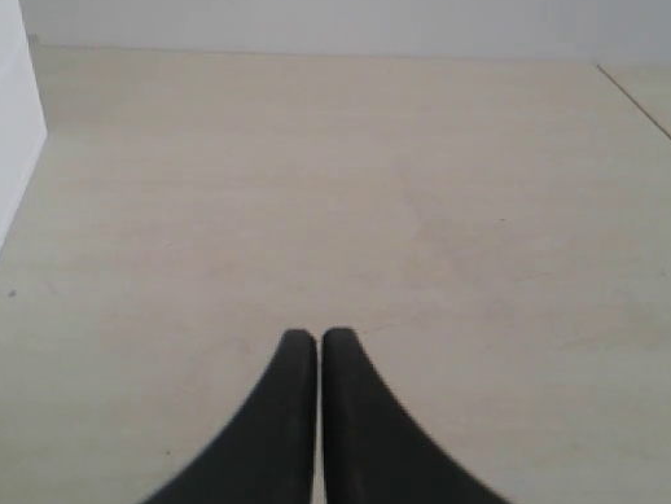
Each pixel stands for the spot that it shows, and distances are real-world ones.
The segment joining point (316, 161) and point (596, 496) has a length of 27.1cm.
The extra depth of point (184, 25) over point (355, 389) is 47.7cm.
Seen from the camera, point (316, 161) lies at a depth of 44.9cm.
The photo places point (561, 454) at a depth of 27.6cm.
